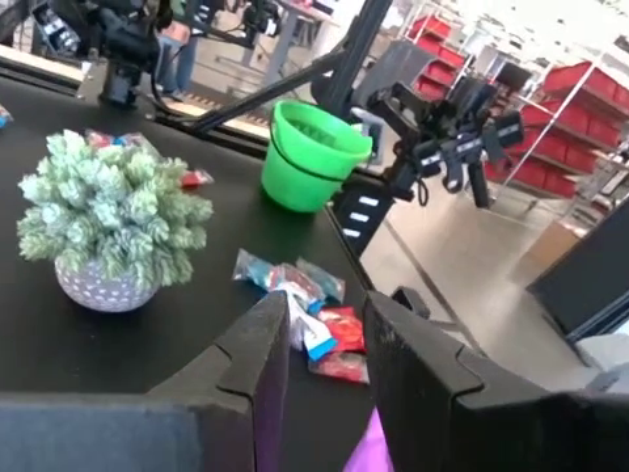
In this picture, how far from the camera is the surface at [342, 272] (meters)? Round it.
0.60m
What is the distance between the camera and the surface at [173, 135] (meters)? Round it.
0.73m
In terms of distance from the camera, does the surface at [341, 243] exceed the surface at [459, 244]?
no
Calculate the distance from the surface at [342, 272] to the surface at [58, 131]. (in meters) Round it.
0.45m
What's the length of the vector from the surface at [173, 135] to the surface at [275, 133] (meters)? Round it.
0.21m
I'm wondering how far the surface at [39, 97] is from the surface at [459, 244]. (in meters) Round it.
3.01m
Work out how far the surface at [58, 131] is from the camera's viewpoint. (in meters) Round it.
0.58m
